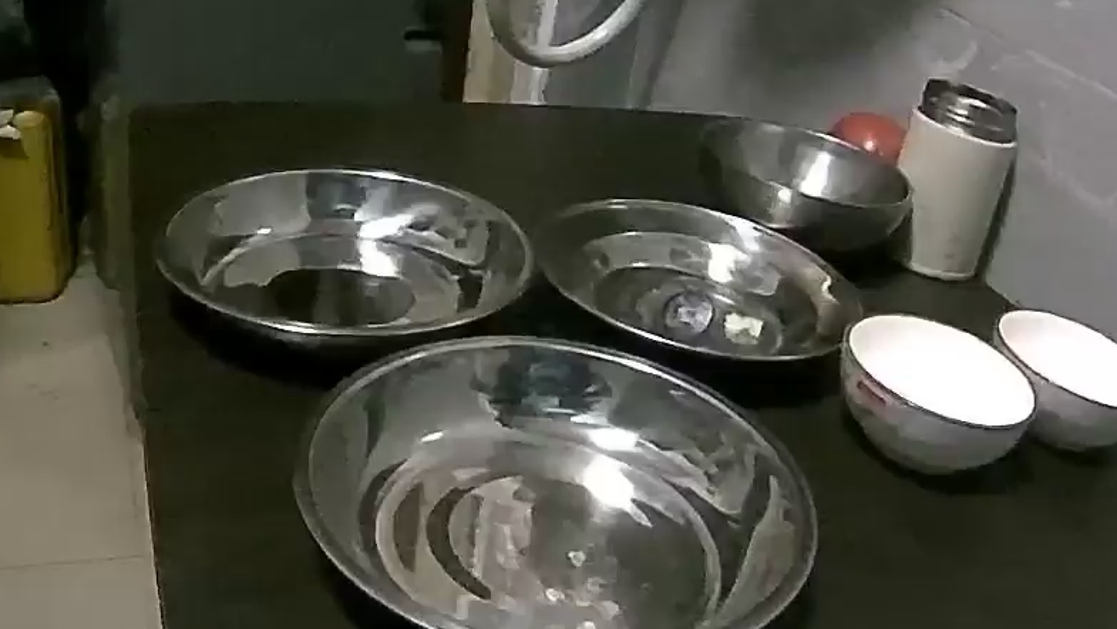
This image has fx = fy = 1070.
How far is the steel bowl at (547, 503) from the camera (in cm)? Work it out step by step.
Actual size: about 16.4 cm
Edge pixels: (304, 449), (813, 560)
Size in the image = sqrt((813 - 304)^2 + (560 - 449)^2) = 521 px
Distance = focal length * actual size / size in the image = 1070 * 16.4 / 521 = 33.7 cm
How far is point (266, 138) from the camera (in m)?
0.629
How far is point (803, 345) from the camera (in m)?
0.476
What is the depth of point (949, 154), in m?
0.558
